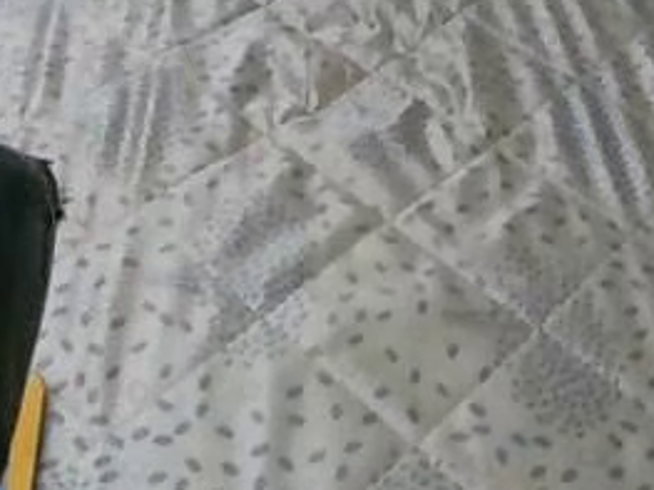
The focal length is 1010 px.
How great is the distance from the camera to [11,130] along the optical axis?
0.564m

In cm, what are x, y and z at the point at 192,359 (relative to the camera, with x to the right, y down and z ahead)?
(-6.3, 5.3, 48.2)

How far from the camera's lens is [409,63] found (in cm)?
64.4

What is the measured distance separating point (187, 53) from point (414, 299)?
223 mm

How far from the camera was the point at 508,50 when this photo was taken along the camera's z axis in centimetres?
66.4

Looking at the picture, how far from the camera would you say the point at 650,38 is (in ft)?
2.272

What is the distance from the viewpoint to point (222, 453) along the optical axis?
453mm

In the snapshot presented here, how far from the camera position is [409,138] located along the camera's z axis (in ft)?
1.960

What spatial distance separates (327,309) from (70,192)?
0.499 feet

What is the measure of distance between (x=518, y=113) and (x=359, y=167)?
11.7 cm

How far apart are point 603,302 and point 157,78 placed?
11.27 inches

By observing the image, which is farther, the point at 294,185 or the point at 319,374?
the point at 294,185

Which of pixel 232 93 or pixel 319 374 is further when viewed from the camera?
pixel 232 93

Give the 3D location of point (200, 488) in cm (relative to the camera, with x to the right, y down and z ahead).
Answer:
(-5.3, 10.2, 44.2)

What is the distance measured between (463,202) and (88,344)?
0.718 ft

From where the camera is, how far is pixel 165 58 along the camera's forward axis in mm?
618

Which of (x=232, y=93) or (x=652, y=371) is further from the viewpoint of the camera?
(x=232, y=93)

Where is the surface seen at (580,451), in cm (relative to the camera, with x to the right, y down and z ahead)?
(11.5, 9.2, 47.5)

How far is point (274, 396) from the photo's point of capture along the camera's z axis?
1.556 ft

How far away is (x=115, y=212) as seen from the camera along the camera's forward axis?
1.750 ft

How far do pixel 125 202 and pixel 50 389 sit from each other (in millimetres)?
116
